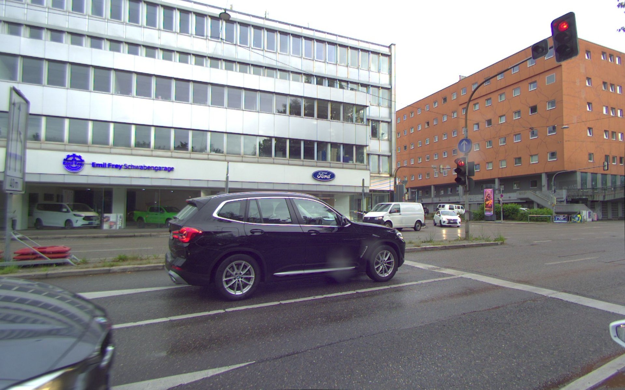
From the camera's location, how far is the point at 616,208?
5422cm

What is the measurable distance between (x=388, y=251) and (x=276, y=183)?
65.7ft

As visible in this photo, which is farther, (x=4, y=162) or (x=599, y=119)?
(x=599, y=119)

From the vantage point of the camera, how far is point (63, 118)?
20.7 meters

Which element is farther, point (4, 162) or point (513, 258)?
point (513, 258)

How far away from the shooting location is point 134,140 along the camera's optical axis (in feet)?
89.2

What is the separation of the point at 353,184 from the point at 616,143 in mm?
55416

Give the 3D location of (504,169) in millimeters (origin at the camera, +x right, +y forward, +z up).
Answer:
(34080, 57540, 4865)

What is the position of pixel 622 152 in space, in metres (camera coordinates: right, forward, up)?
(53.31, 55.45, 7.40)

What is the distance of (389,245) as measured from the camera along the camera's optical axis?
21.4ft

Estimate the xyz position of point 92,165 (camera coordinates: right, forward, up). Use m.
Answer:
(-14.62, 21.07, 1.99)

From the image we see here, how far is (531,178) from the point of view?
2259 inches

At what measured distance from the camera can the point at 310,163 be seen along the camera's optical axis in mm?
26860

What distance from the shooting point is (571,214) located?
40255mm

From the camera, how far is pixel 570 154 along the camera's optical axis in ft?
164

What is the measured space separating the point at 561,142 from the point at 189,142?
5321 centimetres

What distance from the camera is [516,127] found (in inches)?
2192

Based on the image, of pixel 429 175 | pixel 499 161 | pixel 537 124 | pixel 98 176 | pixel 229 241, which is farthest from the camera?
pixel 429 175

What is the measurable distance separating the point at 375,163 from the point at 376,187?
9.10 feet

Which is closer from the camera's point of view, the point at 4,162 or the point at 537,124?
the point at 4,162

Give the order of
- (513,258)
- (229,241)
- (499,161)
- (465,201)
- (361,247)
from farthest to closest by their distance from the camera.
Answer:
(465,201), (499,161), (513,258), (361,247), (229,241)

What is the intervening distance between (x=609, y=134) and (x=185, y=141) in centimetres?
6766

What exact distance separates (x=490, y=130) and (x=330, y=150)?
46206 millimetres
